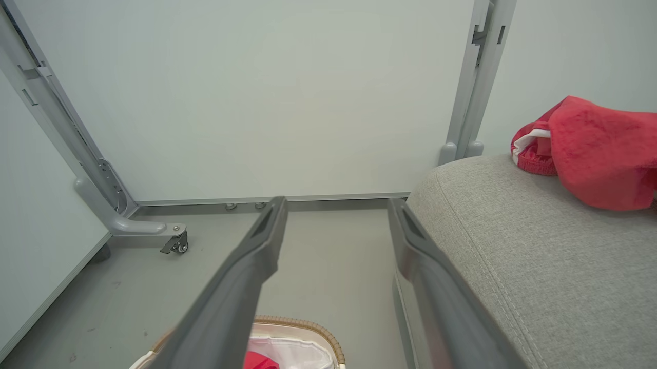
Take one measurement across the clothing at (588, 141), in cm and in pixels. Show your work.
True size ~ 9.5 cm
Endpoints: (578, 197), (596, 105)
Size in the image = sqrt((596 - 578)**2 + (197 - 105)**2) = 94 px
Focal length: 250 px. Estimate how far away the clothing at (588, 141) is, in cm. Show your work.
Distance = focal length * true size / size in the image = 250 * 9.5 / 94 = 25.3 cm
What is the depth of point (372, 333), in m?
0.505
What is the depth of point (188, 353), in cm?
5.3
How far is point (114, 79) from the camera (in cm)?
57.8
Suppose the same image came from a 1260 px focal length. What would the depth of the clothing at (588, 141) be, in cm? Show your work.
Distance = focal length * true size / size in the image = 1260 * 9.5 / 94 = 127.3 cm
